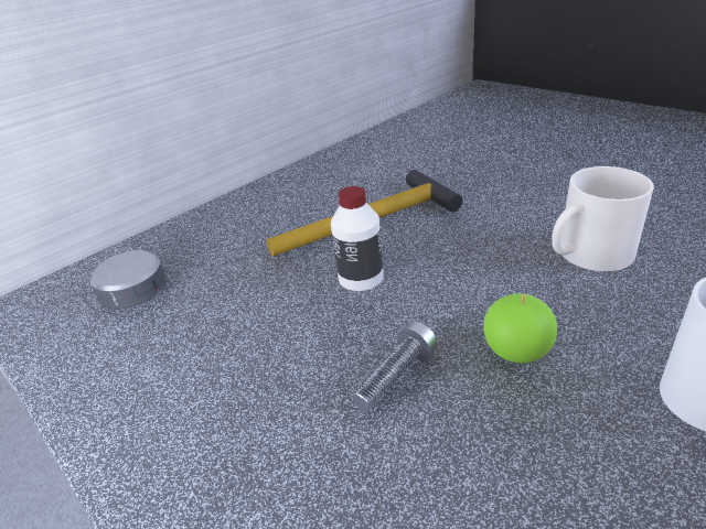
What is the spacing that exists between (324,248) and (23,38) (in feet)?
1.450

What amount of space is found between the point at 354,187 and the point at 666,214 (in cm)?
43.2

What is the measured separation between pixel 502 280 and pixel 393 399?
0.217 m

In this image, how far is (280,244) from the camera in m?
0.682

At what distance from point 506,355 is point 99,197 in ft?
1.975

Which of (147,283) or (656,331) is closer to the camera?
(656,331)

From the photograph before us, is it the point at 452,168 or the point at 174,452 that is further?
the point at 452,168

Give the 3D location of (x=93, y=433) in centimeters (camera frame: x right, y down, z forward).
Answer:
(-24.1, 15.7, 47.7)

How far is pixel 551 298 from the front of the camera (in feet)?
1.874

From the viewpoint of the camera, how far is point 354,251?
58.3 cm

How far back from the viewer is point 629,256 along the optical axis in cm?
59.4

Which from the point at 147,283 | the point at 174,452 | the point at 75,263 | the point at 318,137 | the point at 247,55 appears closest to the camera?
the point at 174,452

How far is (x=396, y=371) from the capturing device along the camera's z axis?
47.5 centimetres

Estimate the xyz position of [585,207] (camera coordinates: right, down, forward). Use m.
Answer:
(0.259, -0.063, 0.573)

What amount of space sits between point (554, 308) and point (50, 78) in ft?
2.194

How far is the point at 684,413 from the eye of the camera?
0.425 meters

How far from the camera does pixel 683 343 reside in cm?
41.0

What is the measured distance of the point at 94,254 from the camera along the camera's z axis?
747 millimetres

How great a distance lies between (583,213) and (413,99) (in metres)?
0.665

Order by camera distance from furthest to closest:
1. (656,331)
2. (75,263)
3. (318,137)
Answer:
(318,137), (75,263), (656,331)

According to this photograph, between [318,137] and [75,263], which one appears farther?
[318,137]

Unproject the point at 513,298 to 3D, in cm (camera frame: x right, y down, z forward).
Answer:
(15.1, 3.2, 48.5)

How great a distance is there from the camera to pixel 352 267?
59.6cm
